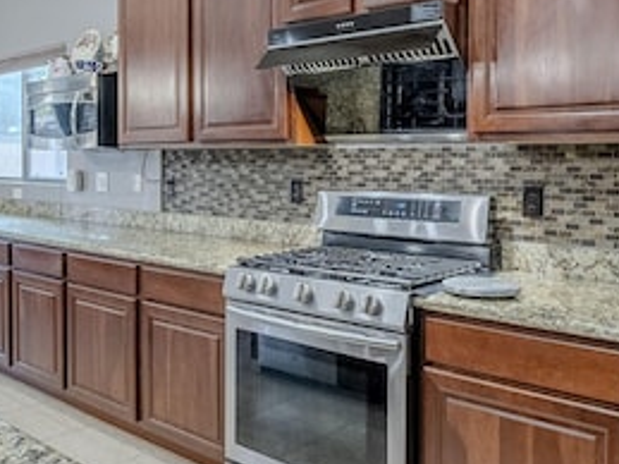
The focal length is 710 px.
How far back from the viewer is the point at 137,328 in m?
3.07

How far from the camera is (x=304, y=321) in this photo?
7.64 ft

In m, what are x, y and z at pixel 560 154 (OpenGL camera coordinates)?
(0.84, 0.27, -2.46)

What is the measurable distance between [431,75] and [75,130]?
2.08 m

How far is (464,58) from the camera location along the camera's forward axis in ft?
7.64

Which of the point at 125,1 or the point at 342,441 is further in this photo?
the point at 125,1

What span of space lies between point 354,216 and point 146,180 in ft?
4.92

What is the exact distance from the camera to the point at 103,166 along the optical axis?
414cm

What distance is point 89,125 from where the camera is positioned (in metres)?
3.71

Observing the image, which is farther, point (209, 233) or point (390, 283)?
point (209, 233)

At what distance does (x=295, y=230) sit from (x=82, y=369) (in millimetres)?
1227

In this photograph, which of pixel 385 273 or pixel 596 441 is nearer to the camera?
pixel 596 441

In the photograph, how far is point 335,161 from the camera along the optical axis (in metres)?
3.05

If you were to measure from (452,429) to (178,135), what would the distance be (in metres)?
1.82

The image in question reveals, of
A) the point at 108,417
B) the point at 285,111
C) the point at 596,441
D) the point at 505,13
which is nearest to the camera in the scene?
the point at 596,441

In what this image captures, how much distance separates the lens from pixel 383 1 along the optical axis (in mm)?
2393

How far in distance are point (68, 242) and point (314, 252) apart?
129cm

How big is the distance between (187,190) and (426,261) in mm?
1549

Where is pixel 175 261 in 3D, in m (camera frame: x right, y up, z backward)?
(-0.54, -0.11, -2.81)

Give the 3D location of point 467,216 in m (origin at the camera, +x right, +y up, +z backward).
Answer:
(0.56, 0.06, -2.60)

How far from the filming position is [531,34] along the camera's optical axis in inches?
85.3

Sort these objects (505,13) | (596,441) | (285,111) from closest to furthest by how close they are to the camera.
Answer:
1. (596,441)
2. (505,13)
3. (285,111)

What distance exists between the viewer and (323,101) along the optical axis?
3.01 metres
